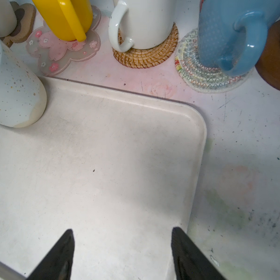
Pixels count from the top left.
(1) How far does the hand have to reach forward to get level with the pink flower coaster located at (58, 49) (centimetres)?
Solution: 27.7 centimetres
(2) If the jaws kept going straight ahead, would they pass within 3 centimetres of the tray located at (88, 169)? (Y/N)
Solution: N
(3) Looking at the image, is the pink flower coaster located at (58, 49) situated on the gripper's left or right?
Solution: Left
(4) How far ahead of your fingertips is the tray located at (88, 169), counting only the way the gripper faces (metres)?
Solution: 0.124 metres
